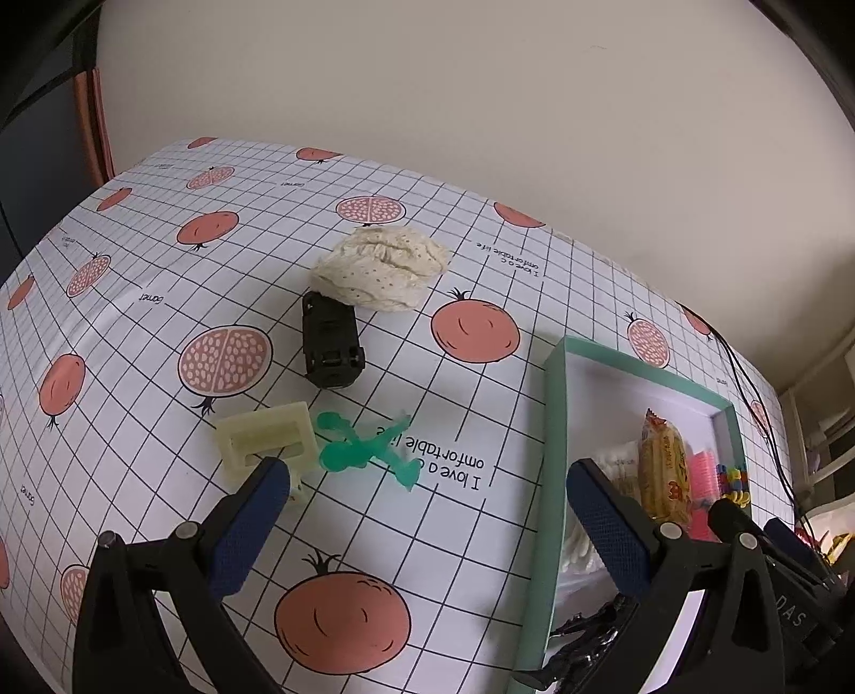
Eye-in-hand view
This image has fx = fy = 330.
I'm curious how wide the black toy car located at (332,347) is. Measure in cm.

approx. 3.4 centimetres

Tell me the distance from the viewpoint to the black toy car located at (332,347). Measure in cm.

approx. 18.5 centimetres

